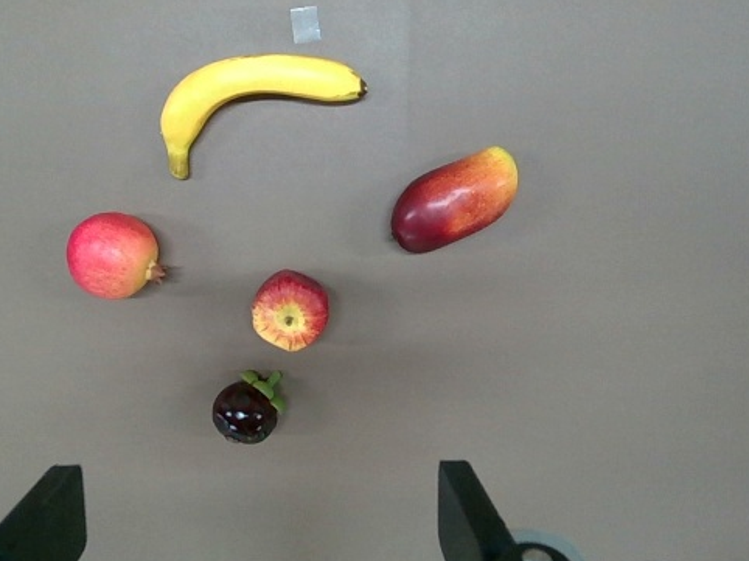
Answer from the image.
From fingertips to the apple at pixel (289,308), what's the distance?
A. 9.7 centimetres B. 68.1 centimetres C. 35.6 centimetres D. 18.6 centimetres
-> C. 35.6 centimetres
